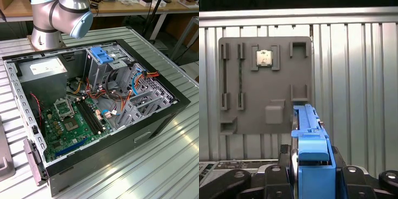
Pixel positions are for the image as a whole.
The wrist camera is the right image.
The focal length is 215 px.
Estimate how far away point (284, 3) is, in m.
1.314
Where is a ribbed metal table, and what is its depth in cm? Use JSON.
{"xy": [392, 91], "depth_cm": 49.0}
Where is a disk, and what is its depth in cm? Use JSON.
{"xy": [310, 147], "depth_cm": 11.8}
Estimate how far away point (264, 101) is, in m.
0.478
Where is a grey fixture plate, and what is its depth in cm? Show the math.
Position in the image: (264, 85)
Edge pixels: (264, 37), (266, 133)
Apparent size = √((266 − 264)² + (133 − 37)²) = 96 px
Physical size ≈ 21.5 cm
Distance = focal length × physical size ÷ apparent size = 215 × 21.5 ÷ 96 = 48.2 cm
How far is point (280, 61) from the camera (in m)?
0.476
